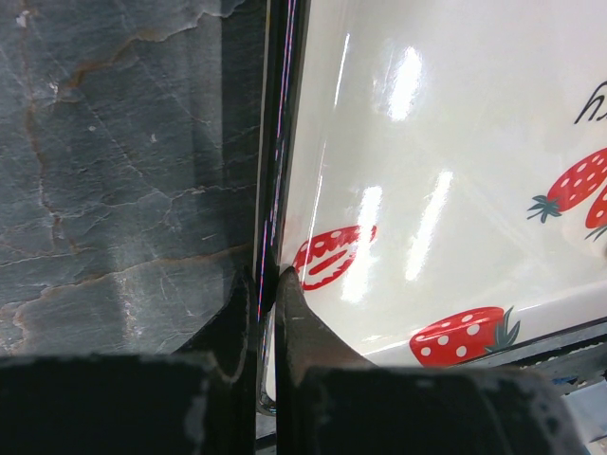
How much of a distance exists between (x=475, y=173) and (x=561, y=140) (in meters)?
0.038

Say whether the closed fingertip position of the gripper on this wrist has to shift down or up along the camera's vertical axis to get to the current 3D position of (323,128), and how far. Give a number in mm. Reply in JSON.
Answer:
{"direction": "up", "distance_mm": 48}

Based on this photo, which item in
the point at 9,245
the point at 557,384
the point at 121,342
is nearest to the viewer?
the point at 9,245

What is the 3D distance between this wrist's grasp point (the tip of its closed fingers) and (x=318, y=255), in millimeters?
23

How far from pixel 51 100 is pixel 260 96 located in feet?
0.165

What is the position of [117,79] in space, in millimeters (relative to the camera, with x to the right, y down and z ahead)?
(-43, -35, 92)

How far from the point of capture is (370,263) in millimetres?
176

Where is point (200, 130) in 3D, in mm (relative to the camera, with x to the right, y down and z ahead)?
(-28, -26, 109)

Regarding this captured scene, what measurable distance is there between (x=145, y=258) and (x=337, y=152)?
0.071 metres

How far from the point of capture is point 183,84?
99 mm

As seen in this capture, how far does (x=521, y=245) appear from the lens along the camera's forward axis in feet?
0.690

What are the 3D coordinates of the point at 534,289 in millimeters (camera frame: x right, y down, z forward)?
(136, 37, 251)

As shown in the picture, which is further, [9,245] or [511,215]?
[511,215]

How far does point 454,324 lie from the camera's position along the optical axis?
0.795 feet

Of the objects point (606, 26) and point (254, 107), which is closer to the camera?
point (254, 107)

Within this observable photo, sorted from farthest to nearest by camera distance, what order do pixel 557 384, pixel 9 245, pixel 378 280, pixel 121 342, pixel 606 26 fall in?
pixel 557 384 > pixel 378 280 > pixel 121 342 > pixel 606 26 > pixel 9 245

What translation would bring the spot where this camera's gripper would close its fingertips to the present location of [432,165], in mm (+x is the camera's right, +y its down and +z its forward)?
(59, -41, 2)

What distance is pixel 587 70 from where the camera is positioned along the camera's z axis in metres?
0.145

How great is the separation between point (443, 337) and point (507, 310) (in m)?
0.044

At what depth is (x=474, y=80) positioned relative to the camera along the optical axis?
131mm

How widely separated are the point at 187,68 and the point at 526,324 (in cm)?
27.5

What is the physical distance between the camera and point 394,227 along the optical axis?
166 mm

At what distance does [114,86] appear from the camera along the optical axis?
3.67 inches

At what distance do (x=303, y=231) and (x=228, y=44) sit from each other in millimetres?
71

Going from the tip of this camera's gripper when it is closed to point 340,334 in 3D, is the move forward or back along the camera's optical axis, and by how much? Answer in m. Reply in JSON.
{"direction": "forward", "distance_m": 0.056}

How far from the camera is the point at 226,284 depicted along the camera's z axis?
155mm

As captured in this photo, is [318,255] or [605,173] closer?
[318,255]
